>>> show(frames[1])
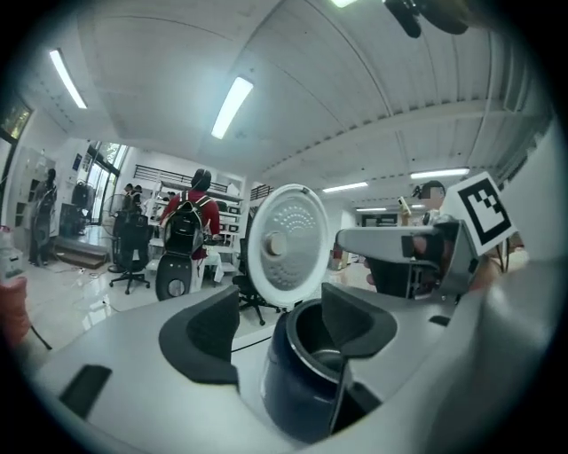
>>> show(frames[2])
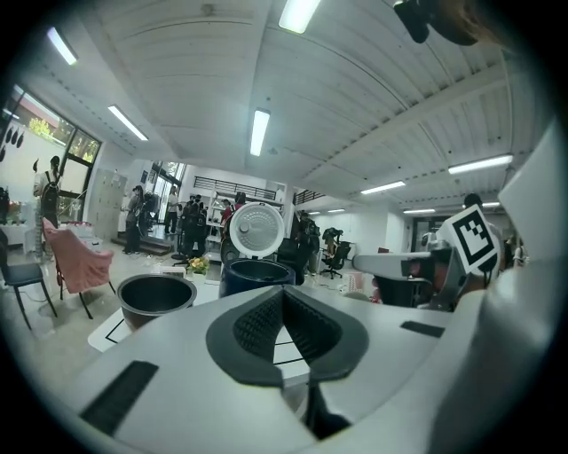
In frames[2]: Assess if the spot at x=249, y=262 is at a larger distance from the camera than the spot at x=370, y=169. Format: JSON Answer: {"estimate": false}
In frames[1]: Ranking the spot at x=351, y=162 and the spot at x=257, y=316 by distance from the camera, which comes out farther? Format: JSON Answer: {"estimate": "spot at x=351, y=162"}
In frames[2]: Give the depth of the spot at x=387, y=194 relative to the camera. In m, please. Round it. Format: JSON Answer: {"estimate_m": 4.0}
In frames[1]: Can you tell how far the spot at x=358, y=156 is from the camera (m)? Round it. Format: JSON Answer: {"estimate_m": 2.5}
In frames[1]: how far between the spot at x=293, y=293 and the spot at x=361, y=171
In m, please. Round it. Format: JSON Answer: {"estimate_m": 3.7}
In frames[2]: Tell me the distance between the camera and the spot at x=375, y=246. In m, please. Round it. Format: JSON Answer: {"estimate_m": 4.5}
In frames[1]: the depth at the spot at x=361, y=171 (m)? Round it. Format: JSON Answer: {"estimate_m": 3.0}
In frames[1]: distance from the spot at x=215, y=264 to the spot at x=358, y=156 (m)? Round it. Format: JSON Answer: {"estimate_m": 3.5}
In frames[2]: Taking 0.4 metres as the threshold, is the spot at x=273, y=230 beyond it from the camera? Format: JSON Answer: {"estimate": true}
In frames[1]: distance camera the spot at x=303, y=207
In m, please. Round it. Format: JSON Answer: {"estimate_m": 0.3}
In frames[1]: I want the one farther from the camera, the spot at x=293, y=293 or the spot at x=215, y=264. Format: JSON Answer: {"estimate": "spot at x=215, y=264"}
